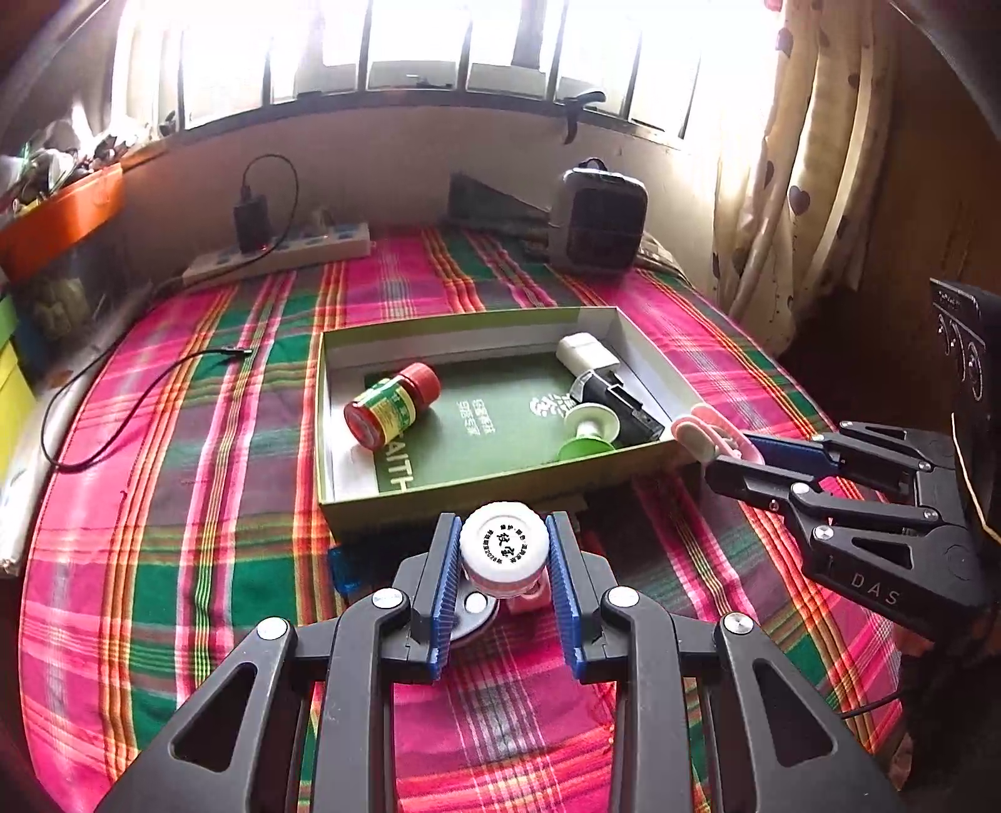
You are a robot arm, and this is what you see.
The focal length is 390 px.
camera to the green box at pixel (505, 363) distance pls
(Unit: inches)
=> 12 inches
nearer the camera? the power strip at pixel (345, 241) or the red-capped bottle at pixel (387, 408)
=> The red-capped bottle
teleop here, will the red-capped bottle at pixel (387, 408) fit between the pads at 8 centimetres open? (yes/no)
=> Yes
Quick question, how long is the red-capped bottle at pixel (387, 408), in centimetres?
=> 6 centimetres
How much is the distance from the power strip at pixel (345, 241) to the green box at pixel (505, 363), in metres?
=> 0.28 metres
